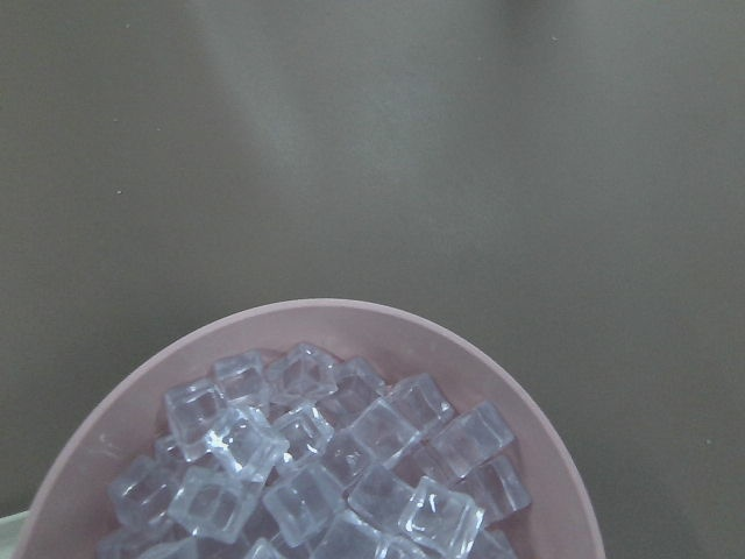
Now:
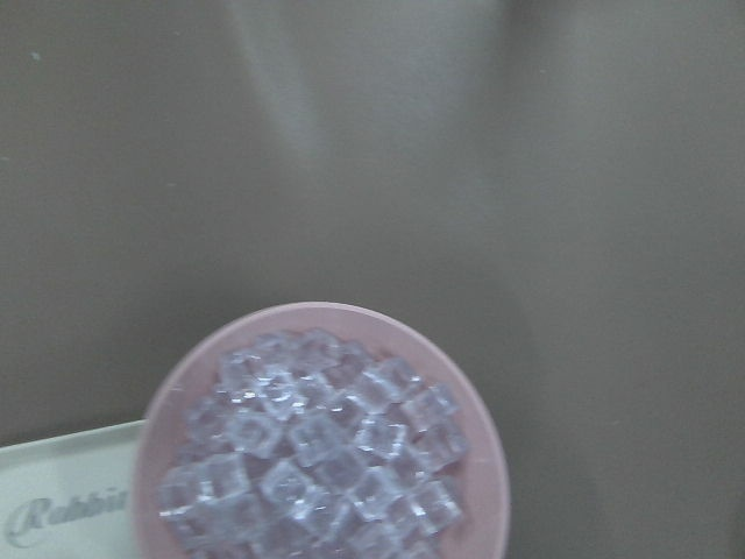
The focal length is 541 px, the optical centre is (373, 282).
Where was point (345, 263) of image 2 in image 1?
[332, 269]
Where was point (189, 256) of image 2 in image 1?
[128, 276]
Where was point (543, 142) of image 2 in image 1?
[556, 113]
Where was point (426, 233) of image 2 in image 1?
[431, 225]
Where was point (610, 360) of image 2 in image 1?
[685, 362]
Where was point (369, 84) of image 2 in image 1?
[343, 62]
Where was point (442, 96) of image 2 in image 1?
[431, 70]
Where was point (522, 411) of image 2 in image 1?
[585, 440]
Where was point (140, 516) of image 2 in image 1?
out of view
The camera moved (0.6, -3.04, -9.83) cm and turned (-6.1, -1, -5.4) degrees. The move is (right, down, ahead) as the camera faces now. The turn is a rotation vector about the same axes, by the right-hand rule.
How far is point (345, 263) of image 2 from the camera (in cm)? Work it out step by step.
Same point in image 1: (332, 269)
Lens distortion: small
With the camera's turn undone = (332, 269) rotated by (6.1, 1, 5.4) degrees = (345, 208)
Shift in y = 208 − 263 = -55 px
Pixels from centre = 208 − 282 = -74 px
Depth = (focal length × move down − pixels from centre × move ahead) / shift = (541 × (-3.04) − (-74) × (-9.83)) / (-55) = (-1644.64 − 727.42) / (-55) = -2372.06 / (-55) = 43.1 cm
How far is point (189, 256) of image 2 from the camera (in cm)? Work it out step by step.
Same point in image 1: (128, 276)
Lens distortion: small
With the camera's turn undone = (128, 276) rotated by (6.1, 1, 5.4) degrees = (141, 196)
Shift in y = 196 − 256 = -60 px
Pixels from centre = 196 − 282 = -86 px
Depth = (focal length × move down − pixels from centre × move ahead) / shift = (541 × (-3.04) − (-86) × (-9.83)) / (-60) = (-1644.64 − 845.38) / (-60) = -2490.02 / (-60) = 41.5 cm
